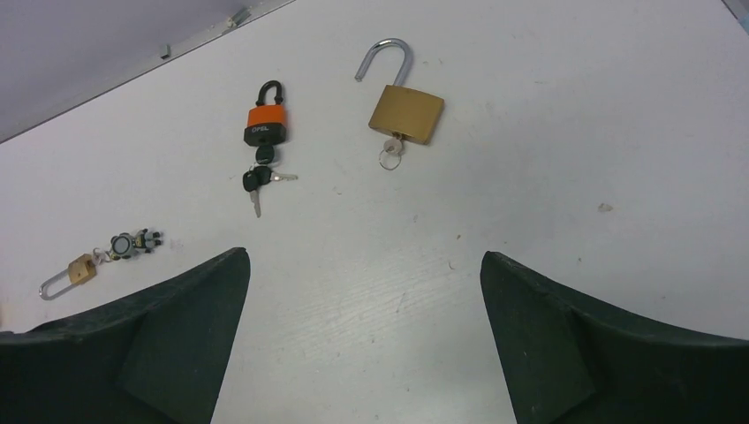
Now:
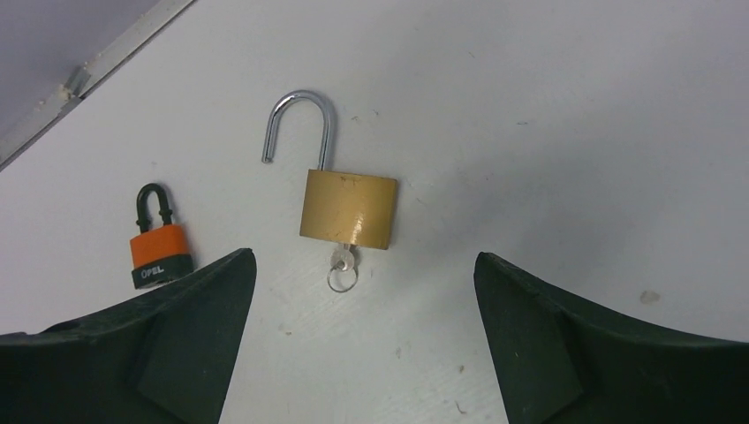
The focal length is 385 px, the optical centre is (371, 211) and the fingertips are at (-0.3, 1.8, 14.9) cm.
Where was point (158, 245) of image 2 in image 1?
[268, 114]
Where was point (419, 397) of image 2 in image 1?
[422, 252]
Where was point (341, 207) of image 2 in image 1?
[402, 109]
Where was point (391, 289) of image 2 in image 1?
[423, 174]
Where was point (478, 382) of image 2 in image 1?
[467, 250]
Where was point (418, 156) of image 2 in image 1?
[462, 91]
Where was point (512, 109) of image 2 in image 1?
[534, 72]
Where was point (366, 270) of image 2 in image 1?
[408, 159]
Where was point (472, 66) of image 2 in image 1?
[513, 42]
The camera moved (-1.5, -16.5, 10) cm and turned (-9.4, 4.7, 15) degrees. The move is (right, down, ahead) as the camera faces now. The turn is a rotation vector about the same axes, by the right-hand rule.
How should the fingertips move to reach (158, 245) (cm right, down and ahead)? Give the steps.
In image 1: (268, 114)
Lens distortion: small
Corrected for the turn = (268, 114) rotated by (9.4, -4.7, -15) degrees = (195, 78)
Parallax in y = 78 - 245 = -167 px
Pixels from centre = 78 - 211 = -133 px
Depth = (focal length × move down - pixels from centre × move ahead) / parallax = (385 × (-16.5) - (-133) × 10) / (-167) = (-6352.5 - (-1330)) / (-167) = -5022.5 / (-167) = 30.1 cm
Right of the camera ≈ -16.9 cm
Down from the camera ≈ 2.7 cm
From the fingertips = (right, down, depth) - fingertips = (-16.9, 2.7, 30.1) - (-0.3, 1.8, 14.9) = (-16.6, 0.9, 15.2) cm
If I closed now, would that point be between the fingertips? no
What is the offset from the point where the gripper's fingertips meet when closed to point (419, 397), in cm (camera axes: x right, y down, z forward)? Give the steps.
In image 1: (422, 252)
Lens distortion: small
Corrected for the turn = (422, 252) rotated by (9.4, -4.7, -15) degrees = (391, 179)
Parallax in y = 179 - 397 = -218 px
Pixels from centre = 179 - 211 = -32 px
Depth = (focal length × move down - pixels from centre × move ahead) / parallax = (385 × (-16.5) - (-32) × 10) / (-218) = (-6352.5 - (-320)) / (-218) = -6032.5 / (-218) = 27.7 cm
Right of the camera = (x - centre x) × depth / focal length = (419 - 371) × 27.7 / 385 = 3.5 cm
Down from the camera = (y - centre y) × depth / focal length = (397 - 211) × 27.7 / 385 = 13.4 cm
From the fingertips = (right, down, depth) - fingertips = (3.5, 13.4, 27.7) - (-0.3, 1.8, 14.9) = (3.8, 11.6, 12.8) cm
If I closed now, would that point be between the fingertips? no
